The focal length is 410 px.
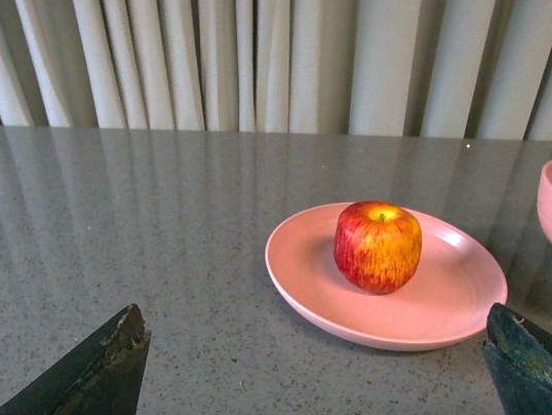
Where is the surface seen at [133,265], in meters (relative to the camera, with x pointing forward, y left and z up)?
(0.374, 0.131, -0.053)

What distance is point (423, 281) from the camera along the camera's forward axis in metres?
0.352

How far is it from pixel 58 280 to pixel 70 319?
5.7cm

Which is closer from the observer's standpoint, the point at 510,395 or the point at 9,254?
the point at 510,395

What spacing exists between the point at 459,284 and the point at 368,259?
0.095 m

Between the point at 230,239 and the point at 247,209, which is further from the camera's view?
the point at 247,209

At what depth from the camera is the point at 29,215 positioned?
455 mm

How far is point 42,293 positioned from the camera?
1.099ft

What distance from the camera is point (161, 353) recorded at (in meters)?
0.280

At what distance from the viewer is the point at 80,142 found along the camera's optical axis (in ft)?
2.226

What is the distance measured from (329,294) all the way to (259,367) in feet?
0.302

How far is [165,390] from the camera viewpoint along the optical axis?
0.829 ft

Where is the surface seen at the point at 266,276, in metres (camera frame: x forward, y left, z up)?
(0.362, 0.009, -0.061)

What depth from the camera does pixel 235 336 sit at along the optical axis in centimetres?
29.6

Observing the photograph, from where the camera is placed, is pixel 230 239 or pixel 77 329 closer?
pixel 77 329

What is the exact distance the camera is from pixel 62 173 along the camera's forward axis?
1.847 ft

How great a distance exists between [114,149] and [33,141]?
0.505ft

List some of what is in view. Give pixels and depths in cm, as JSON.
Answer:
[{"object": "plate", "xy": [436, 314], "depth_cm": 31.6}, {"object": "apple", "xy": [379, 247], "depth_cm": 30.4}]
